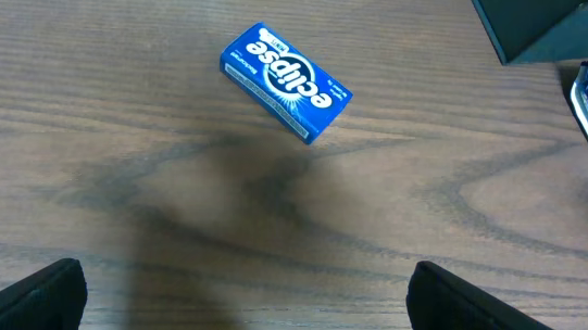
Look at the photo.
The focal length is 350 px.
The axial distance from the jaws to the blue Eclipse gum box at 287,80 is 5.3 in.
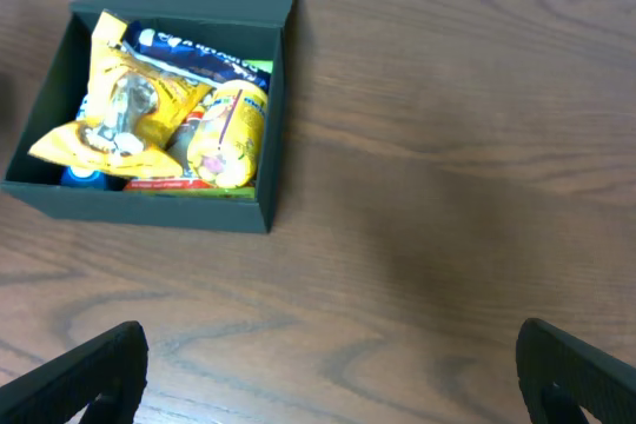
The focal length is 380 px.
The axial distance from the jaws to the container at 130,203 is 8.5 in.
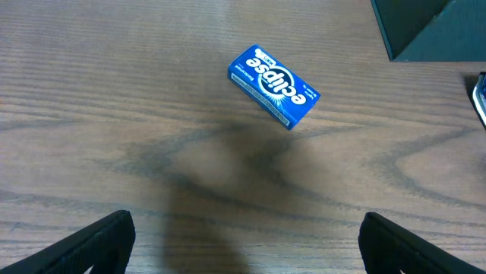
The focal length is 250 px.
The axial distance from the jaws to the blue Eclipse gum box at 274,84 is 5.4 in.
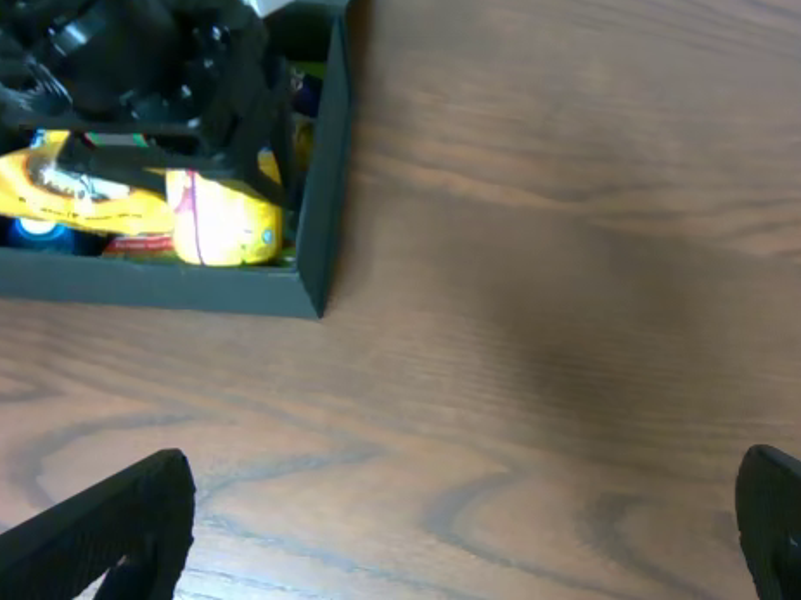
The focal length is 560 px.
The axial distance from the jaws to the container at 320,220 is 9.7 in.
